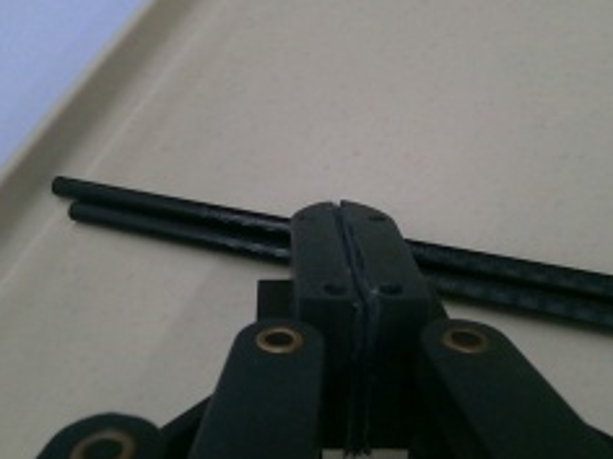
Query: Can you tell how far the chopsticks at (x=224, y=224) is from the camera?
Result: Close to 11.7 cm.
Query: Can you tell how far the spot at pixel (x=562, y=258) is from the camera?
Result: Close to 11.3 cm.
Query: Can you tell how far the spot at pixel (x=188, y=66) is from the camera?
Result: Close to 13.9 cm.
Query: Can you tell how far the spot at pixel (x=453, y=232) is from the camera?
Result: Close to 11.7 cm.
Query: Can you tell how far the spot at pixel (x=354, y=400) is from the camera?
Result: Close to 7.0 cm.
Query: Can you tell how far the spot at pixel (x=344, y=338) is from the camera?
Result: Close to 6.8 cm.
